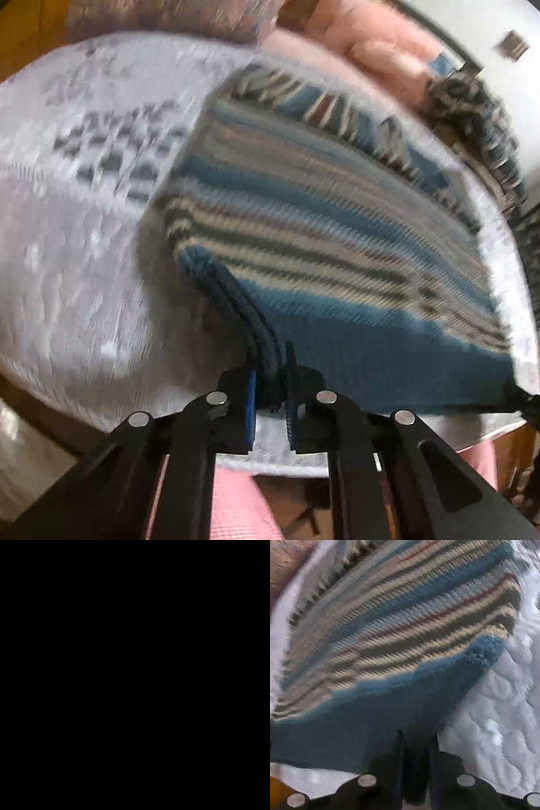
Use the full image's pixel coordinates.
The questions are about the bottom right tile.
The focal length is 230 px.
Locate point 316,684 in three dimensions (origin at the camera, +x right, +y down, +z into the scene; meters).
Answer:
(-0.135, 0.013, 0.331)

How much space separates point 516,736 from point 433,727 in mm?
63

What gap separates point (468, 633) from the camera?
177 millimetres

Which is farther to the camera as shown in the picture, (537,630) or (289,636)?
(289,636)

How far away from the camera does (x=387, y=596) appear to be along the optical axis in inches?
10.60

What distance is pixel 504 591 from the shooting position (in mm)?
162

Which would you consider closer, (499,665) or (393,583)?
(499,665)

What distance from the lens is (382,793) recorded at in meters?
0.078

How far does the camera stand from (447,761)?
9.5cm

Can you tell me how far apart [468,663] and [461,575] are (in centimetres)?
9.3

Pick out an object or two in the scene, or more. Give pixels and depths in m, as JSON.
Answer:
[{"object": "sweater", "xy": [400, 632], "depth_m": 0.232}]

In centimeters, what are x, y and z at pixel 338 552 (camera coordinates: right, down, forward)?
(-14.8, -26.7, 43.1)

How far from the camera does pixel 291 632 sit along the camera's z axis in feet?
1.730

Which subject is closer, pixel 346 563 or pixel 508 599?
pixel 508 599

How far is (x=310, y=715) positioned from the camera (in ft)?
1.047

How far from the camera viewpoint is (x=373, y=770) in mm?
93

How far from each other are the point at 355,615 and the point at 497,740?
0.246 m
